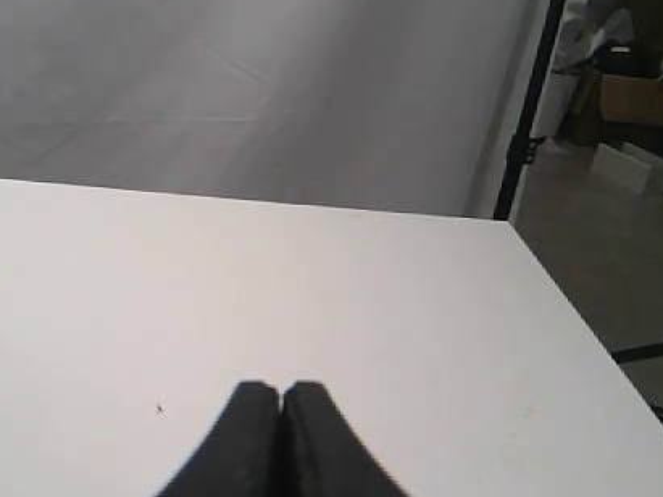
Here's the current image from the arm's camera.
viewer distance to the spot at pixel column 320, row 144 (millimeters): 1100
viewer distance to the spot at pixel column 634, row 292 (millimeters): 2322
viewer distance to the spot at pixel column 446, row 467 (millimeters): 419
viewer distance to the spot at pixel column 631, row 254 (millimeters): 2587
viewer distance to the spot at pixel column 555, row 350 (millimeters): 551
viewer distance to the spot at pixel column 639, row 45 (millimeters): 3477
